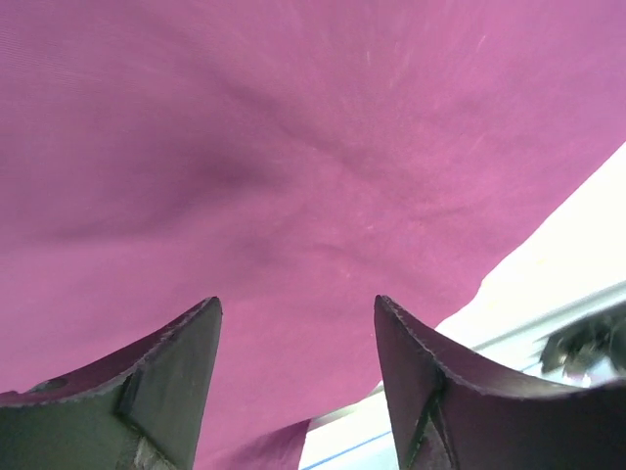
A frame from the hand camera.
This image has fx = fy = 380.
### Is it the case that the surface at <217, 144> is closer to the camera than the surface at <88, 50>?
nope

### The surface at <394, 96> and the surface at <611, 418>: which is further from the camera?
surface at <394, 96>

### camera to the surface at <425, 98> distance pls
Report lengths in cm. Roughly is fine. Leave out the unit.
20

### Tell me: the surface at <287, 358> or the surface at <196, 239>, which is nearer the camera?
surface at <196, 239>

### Can you estimate how far the surface at <425, 98> is from the surface at <611, 418>, in cm? Roughly is fine. Leave out the unit.
18

